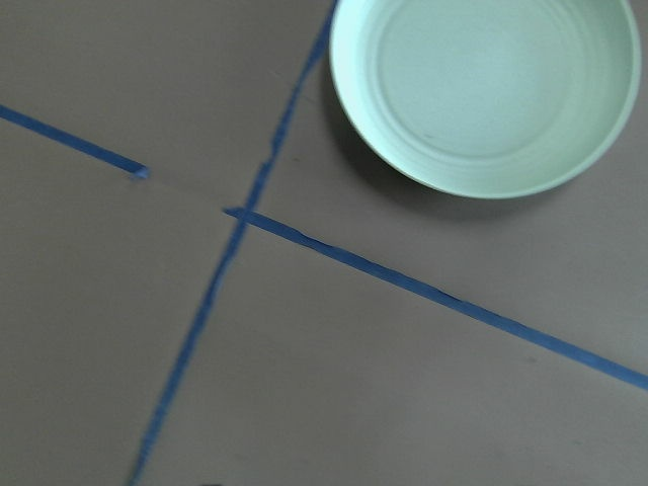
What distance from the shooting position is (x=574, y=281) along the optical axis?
0.362 metres

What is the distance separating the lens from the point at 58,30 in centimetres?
41.4

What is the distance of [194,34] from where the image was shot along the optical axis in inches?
15.92

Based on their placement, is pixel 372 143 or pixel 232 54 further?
pixel 232 54

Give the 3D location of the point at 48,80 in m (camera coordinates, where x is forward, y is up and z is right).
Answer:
(0.409, 0.141, -0.243)

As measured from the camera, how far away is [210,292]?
0.379 metres

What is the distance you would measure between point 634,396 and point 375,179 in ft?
0.841

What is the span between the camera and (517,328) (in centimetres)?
36.1

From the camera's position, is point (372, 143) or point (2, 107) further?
point (2, 107)

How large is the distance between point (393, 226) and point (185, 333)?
0.188 m

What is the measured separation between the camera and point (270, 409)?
36.7 cm

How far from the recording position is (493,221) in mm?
371

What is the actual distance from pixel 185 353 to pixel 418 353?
7.27 inches

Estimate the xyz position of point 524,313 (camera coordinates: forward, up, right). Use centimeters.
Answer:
(36.2, -5.6, 15.4)

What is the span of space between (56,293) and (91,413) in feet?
0.337

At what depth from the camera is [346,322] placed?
370 millimetres

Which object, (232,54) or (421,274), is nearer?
(421,274)

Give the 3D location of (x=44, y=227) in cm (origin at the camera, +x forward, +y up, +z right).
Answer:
(39.5, 1.2, -23.8)

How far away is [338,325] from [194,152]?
0.187m

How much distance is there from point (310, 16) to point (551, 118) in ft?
0.704

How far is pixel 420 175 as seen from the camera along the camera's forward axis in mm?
358
